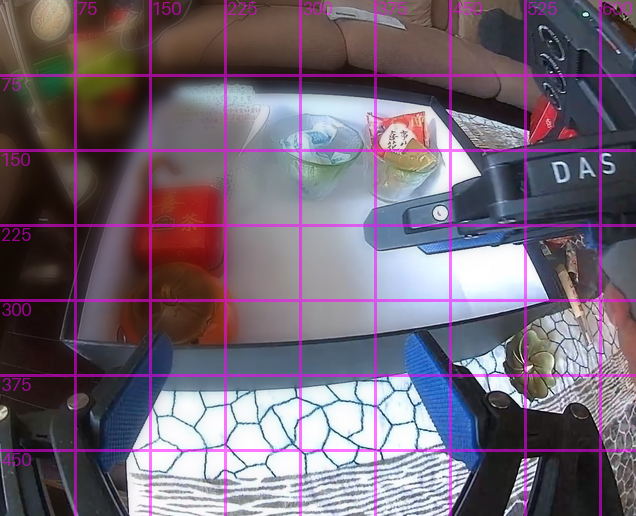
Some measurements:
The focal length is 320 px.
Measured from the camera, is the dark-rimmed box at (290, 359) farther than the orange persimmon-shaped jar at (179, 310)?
no

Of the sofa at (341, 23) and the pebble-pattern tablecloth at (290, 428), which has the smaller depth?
pebble-pattern tablecloth

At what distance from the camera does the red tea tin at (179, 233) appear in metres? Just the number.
0.235

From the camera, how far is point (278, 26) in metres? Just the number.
0.808

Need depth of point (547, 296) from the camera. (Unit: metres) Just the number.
0.199

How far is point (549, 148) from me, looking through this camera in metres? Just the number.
0.063

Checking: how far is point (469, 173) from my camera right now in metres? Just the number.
0.291

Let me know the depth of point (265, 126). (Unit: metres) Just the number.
0.333

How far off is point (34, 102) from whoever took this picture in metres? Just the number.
0.644

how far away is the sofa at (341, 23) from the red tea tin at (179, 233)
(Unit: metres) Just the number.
1.079

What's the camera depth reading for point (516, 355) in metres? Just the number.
0.280

